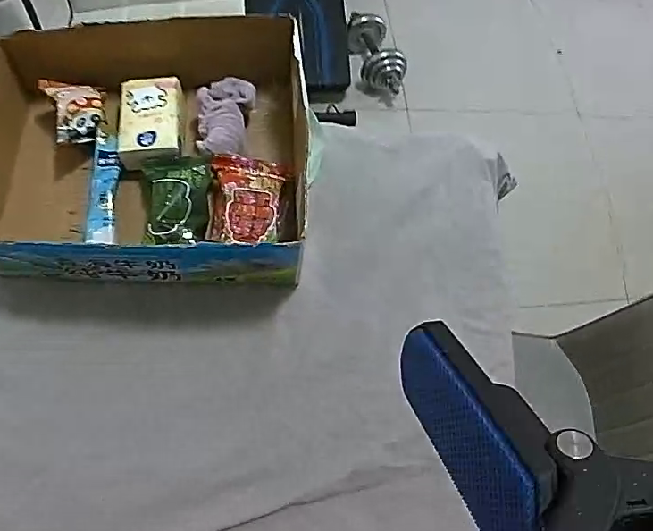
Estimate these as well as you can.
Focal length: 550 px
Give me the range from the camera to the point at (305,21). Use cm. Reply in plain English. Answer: The point at (305,21) is at a depth of 146.7 centimetres.
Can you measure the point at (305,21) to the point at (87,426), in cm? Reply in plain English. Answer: Measured point to point, the point at (305,21) and the point at (87,426) are 132.4 centimetres apart.
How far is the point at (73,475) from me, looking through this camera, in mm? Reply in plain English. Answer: Seen from the camera, the point at (73,475) lies at a depth of 443 millimetres.
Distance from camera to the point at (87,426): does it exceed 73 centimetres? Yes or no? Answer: no
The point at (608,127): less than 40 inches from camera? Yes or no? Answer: no
